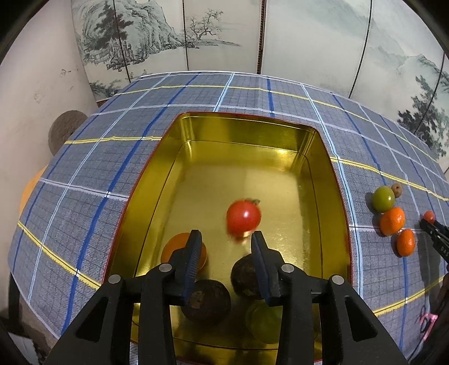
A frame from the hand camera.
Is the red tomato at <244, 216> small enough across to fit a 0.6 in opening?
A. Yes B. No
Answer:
B. No
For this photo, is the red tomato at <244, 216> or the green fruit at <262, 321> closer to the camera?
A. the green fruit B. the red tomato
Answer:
A. the green fruit
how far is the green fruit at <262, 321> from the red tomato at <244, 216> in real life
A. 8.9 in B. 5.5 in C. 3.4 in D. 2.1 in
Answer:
C. 3.4 in
